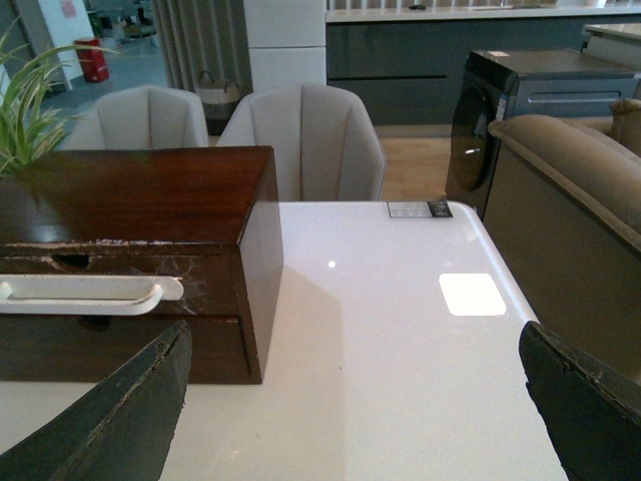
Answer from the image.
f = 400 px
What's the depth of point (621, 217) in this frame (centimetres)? 102.2 centimetres, roughly.
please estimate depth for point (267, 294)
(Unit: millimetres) It's about 538 millimetres away.
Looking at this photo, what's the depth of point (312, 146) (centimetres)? About 118.5 centimetres.
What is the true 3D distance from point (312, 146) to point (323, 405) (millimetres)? My estimate is 857 millimetres.
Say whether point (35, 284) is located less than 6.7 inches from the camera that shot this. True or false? false
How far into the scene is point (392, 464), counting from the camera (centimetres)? Estimated at 41.9 centimetres.
